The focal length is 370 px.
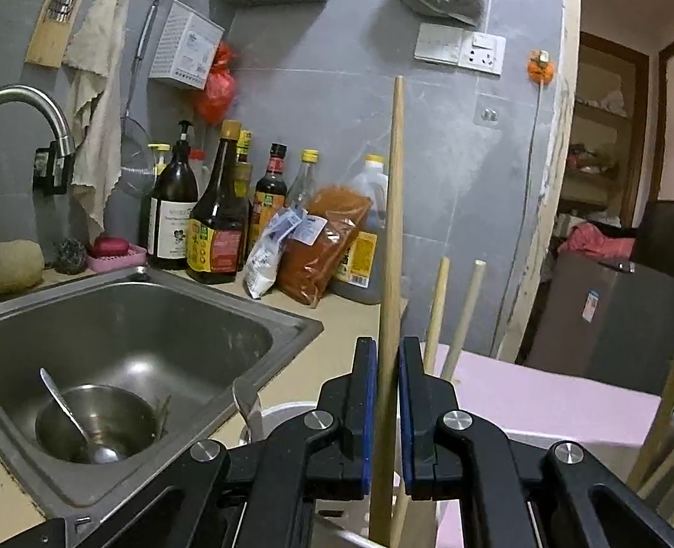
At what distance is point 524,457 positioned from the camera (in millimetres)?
67

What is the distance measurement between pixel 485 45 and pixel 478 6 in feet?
0.268

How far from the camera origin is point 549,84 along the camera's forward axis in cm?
54.3

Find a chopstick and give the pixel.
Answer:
(389, 271)

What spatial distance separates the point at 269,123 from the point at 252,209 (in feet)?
0.633

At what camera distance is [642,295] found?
84.6 centimetres

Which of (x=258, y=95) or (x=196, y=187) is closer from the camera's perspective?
(x=196, y=187)

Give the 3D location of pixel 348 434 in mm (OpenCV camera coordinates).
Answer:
(2, 37, 80)

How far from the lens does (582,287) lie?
3.503 ft

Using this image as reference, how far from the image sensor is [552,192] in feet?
1.958

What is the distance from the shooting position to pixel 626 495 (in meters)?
0.044

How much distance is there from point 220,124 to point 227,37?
0.769 feet

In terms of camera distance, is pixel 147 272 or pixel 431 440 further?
pixel 147 272

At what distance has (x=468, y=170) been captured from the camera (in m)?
0.627

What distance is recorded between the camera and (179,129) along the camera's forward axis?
0.692 m

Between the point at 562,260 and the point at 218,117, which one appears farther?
the point at 562,260

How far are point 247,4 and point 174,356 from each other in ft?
2.517

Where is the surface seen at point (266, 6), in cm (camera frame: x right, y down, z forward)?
(-18.9, -61.9, 68.1)
